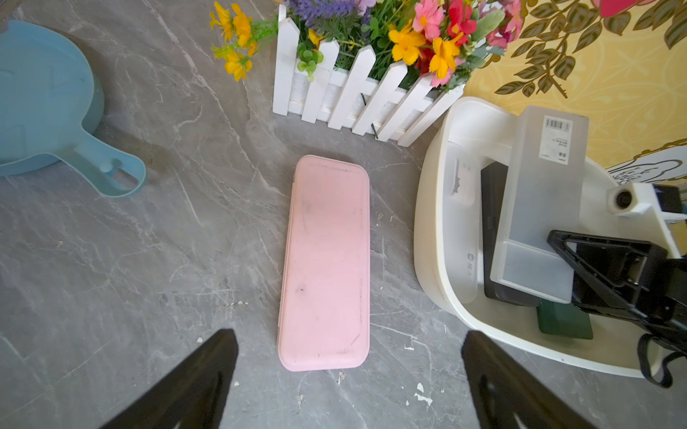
Fingertips to the pink case @ 323,340: how far?
(A) 1.5 cm
(B) 6.9 cm
(C) 3.2 cm
(D) 14.8 cm
D
